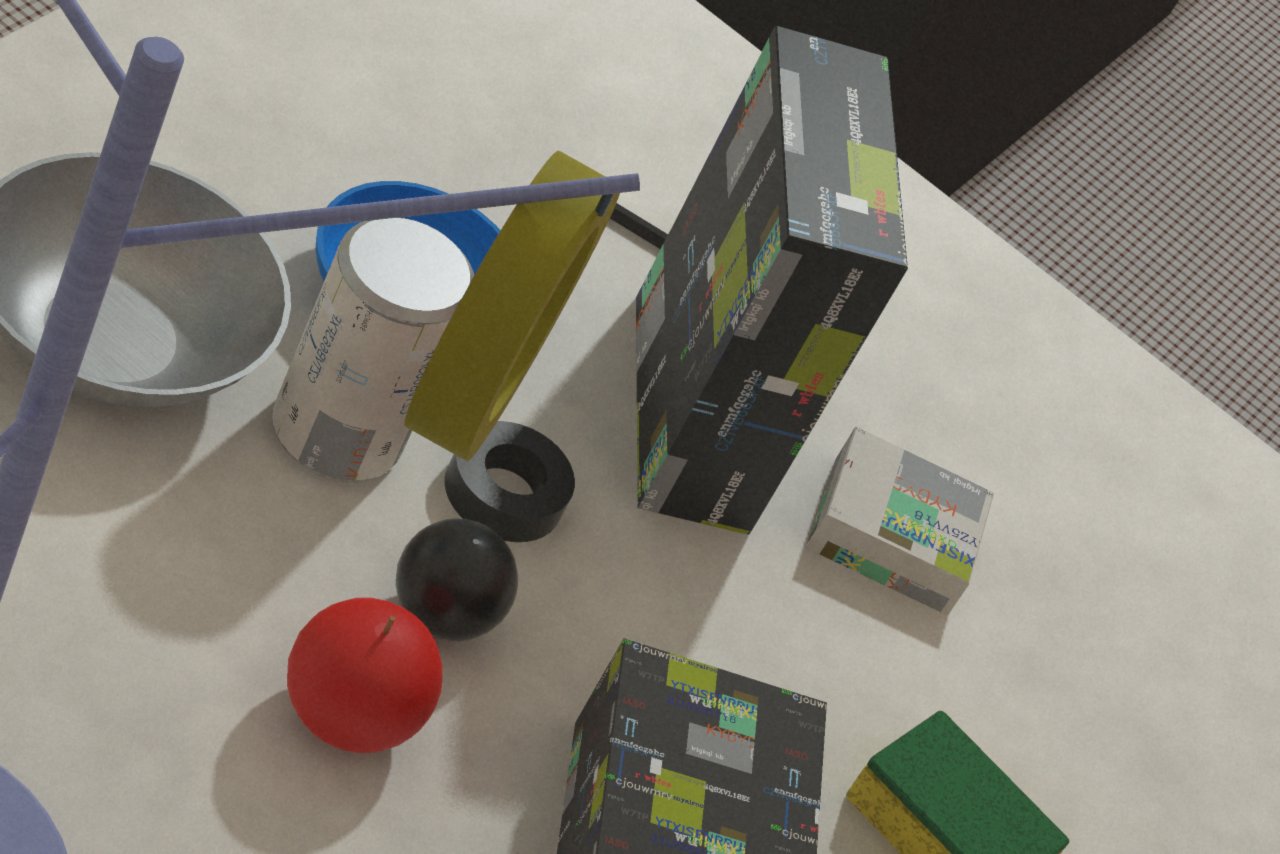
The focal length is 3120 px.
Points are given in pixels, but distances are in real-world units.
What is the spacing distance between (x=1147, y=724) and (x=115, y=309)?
55.7 centimetres

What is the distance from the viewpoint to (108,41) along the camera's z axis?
1644mm

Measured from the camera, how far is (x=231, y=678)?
4.579 feet

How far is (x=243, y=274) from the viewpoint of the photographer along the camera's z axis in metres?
1.523

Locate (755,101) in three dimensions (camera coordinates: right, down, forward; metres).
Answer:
(0.056, -0.159, 1.523)

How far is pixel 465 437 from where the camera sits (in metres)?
1.028

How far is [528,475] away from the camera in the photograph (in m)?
1.537

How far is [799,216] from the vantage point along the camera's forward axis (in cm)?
143.1

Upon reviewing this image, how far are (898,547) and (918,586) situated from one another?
26 mm

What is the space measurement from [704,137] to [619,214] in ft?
0.348

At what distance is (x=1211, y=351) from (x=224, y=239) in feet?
4.957

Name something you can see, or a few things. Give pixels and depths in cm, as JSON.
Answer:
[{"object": "bowl", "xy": [154, 295], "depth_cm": 152.8}]

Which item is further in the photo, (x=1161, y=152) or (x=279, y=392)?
(x=1161, y=152)

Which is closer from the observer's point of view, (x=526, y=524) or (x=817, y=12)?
(x=526, y=524)

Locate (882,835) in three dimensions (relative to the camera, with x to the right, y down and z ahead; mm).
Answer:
(114, 193, 1471)

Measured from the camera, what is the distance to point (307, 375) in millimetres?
1461

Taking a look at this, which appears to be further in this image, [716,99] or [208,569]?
[716,99]

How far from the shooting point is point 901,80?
2.376 metres
